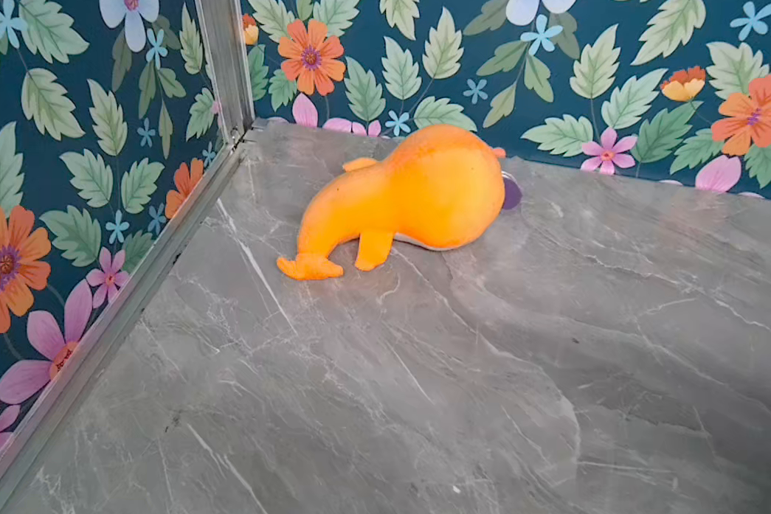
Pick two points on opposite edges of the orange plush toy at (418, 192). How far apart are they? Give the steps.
Physical size: about 18.9 cm
Endpoints: (301, 223), (501, 172)
Apparent size = sqrt((501 - 301)^2 + (223 - 172)^2) = 206 px
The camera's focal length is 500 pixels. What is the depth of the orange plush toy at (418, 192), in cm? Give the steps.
Distance = focal length * physical size / apparent size = 500 * 18.9 / 206 = 45.9 cm
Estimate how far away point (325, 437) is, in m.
0.373
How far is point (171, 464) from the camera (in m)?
0.361
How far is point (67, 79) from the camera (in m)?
0.427
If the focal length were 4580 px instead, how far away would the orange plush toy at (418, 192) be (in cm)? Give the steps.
Distance = focal length * physical size / apparent size = 4580 * 18.9 / 206 = 420.2 cm
